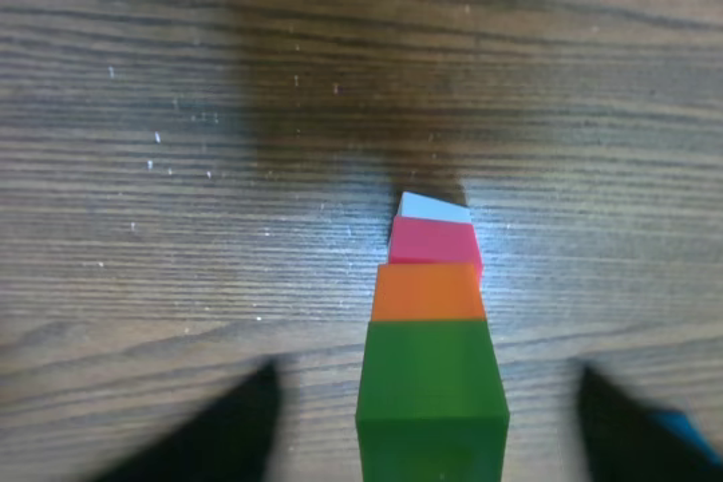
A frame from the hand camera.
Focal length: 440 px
Q: Which of the two, the orange cube at pixel (427, 291) or the white cube at pixel (434, 208), is farther from the gripper's fingertips right now?
(A) the white cube (B) the orange cube
A: (A) the white cube
Q: To get to the green cube at pixel (431, 388), what vertical direction in the photo does the orange cube at pixel (427, 291) need to move in?
(A) up (B) down
A: (B) down
Q: In this photo, which way must the pink cube at pixel (434, 241) travel vertically to reach the green cube at pixel (431, 388): up or down?
(A) down (B) up
A: (A) down
